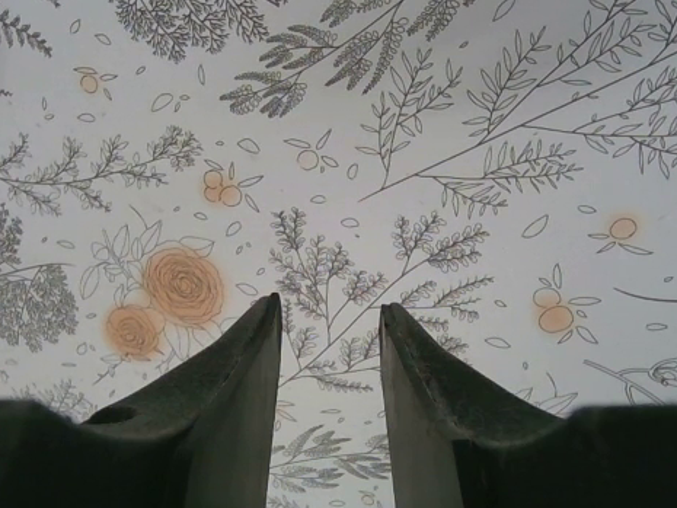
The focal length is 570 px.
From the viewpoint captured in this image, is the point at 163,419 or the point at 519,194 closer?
the point at 163,419

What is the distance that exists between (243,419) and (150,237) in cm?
17.6

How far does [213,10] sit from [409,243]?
112mm

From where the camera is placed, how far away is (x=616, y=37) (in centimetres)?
17.8

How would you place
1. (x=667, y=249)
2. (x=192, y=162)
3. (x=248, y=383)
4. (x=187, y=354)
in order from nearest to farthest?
(x=248, y=383) → (x=667, y=249) → (x=192, y=162) → (x=187, y=354)

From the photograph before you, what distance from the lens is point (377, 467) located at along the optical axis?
0.27m

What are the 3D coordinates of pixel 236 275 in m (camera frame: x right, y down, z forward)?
(-0.044, 0.009, 0.247)

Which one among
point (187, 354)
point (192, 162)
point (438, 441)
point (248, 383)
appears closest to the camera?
point (438, 441)

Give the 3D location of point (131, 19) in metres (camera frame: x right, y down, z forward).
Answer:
(-0.078, -0.088, 0.211)

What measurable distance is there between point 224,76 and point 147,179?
0.188ft

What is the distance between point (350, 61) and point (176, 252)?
11.2 centimetres

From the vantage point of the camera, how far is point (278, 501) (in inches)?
11.70

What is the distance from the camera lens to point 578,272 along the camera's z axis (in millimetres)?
211

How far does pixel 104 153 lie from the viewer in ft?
0.78

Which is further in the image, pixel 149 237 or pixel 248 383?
pixel 149 237

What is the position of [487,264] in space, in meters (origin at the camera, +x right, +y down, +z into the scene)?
(0.056, 0.004, 0.218)

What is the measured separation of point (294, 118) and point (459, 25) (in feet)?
0.22

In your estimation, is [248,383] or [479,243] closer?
[248,383]

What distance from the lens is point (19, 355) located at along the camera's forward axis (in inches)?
11.75

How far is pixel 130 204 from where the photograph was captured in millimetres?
245

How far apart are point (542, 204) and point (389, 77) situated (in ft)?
0.23

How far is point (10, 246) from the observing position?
0.885 ft

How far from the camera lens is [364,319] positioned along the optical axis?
24.1 centimetres
